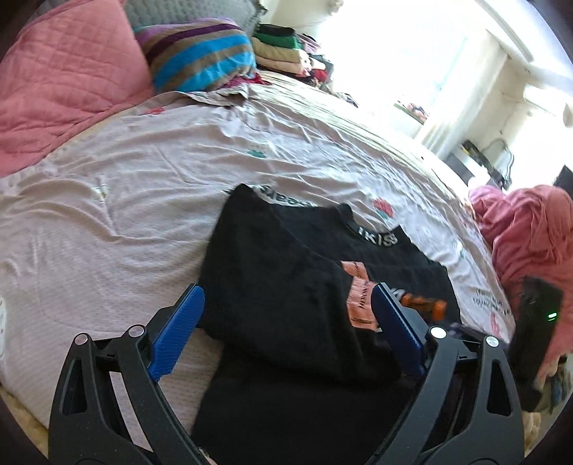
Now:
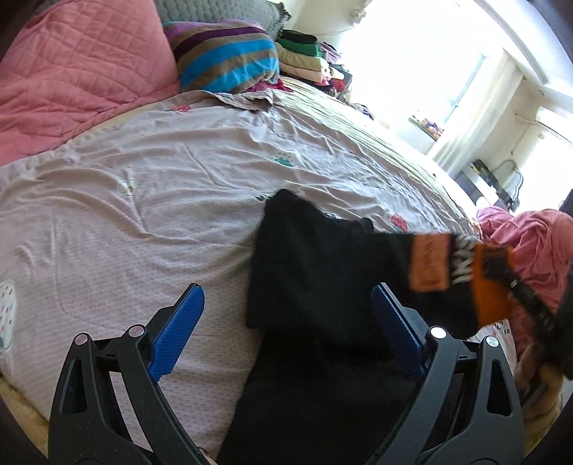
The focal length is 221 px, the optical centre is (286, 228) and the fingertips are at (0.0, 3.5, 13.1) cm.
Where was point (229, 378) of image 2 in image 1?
[195, 374]
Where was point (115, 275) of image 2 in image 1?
[88, 278]
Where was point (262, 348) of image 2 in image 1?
[230, 341]
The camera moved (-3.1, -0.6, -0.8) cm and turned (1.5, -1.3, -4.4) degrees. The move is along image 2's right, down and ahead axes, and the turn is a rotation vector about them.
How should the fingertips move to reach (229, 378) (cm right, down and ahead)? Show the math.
In image 1: (195, 374)
Lens distortion: too large to triangulate
Depth by eye ≈ 14.0 cm
Right of the camera ≈ -4.5 cm
Down from the camera ≈ 11.8 cm
From the fingertips = (right, down, depth) - fingertips = (-4.5, 11.8, 14.0) - (0.0, 3.5, 13.1) = (-4.5, 8.3, 0.9) cm
Would the fingertips close on that exact spot? no
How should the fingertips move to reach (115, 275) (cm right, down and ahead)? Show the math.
In image 1: (88, 278)
Lens distortion: too large to triangulate
Depth by eye ≈ 15.3 cm
Right of the camera ≈ -15.6 cm
Down from the camera ≈ 4.3 cm
From the fingertips = (right, down, depth) - fingertips = (-15.6, 4.3, 15.3) - (0.0, 3.5, 13.1) = (-15.6, 0.8, 2.2) cm
Would the fingertips close on that exact spot? no
